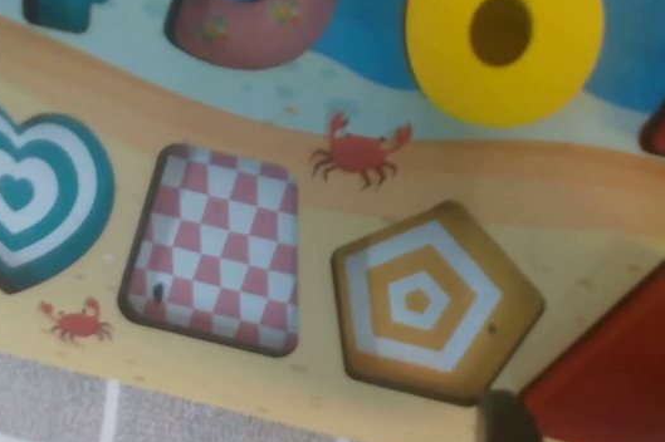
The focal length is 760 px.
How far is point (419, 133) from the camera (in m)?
0.13
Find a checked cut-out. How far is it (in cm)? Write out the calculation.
Position in the image: (219, 250)
Edges: (202, 338), (247, 158)
Size in pixels = √((247 - 202)² + (338 - 158)²) = 186 px
Actual size ≈ 3.6 cm
Distance from the camera = focal length × actual size / size in pixels = 760 × 3.6 / 186 = 14.7 cm
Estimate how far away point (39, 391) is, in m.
0.16
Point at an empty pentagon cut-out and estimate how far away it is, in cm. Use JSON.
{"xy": [428, 300], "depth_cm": 13.5}
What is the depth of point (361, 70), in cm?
12.6
